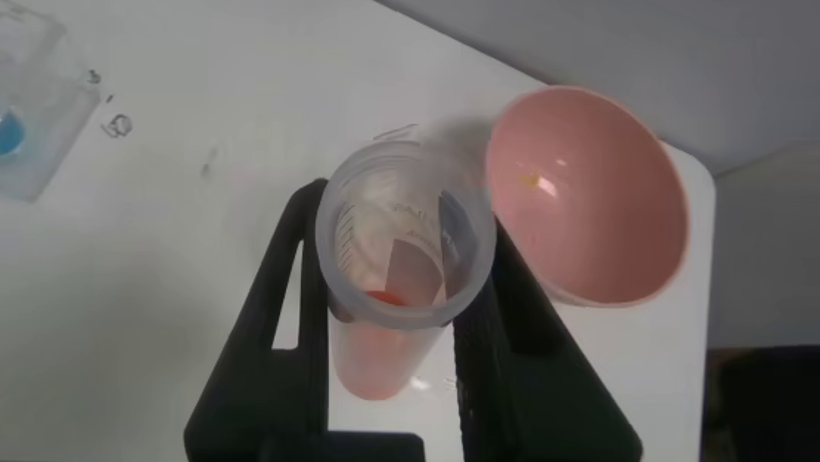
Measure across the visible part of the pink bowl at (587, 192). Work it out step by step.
Physical size ≈ 14.7 cm
Opposite edges: (524, 96), (652, 294)
Size in pixels = √((652 - 524)² + (294 - 96)²) = 236 px
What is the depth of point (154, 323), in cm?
28.5
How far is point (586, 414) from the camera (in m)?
0.065
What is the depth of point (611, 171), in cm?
34.8
